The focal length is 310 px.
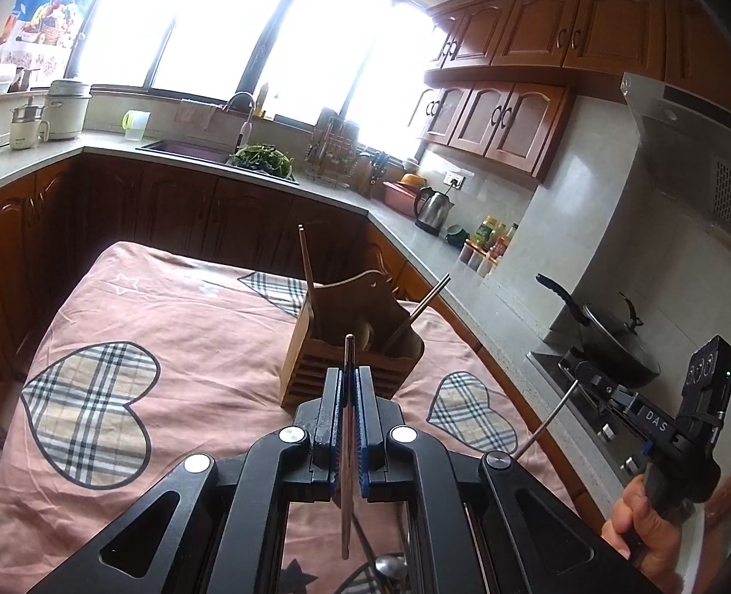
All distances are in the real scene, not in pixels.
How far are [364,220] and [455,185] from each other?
703mm

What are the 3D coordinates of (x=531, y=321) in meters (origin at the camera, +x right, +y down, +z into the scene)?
(0.558, 0.081, 0.923)

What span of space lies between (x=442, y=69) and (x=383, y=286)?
5.168 feet

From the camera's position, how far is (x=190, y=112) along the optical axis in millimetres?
1292

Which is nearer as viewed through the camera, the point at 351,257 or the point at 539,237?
the point at 539,237

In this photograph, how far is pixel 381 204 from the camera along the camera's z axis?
5.716ft

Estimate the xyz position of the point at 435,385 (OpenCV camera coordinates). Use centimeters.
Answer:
(12.9, 15.9, 53.5)

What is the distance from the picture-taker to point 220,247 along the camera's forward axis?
4.247 ft

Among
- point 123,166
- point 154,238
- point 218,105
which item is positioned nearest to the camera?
point 123,166

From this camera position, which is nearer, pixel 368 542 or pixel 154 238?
pixel 368 542

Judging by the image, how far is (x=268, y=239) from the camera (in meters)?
1.353

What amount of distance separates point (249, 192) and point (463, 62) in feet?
4.001

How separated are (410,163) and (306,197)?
3.330ft

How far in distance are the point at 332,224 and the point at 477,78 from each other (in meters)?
1.072

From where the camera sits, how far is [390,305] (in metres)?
0.392

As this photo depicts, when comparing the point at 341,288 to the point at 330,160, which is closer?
the point at 341,288

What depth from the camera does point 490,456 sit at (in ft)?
0.232

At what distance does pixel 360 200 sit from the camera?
5.199 ft

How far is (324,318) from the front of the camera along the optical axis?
0.370 metres

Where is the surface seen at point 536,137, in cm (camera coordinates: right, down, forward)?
(65.1, -59.3, 91.4)

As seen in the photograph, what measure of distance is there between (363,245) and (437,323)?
0.742 m

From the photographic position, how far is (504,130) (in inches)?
41.62

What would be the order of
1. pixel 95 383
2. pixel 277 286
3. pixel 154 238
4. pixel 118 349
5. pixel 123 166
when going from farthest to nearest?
1. pixel 154 238
2. pixel 123 166
3. pixel 277 286
4. pixel 118 349
5. pixel 95 383
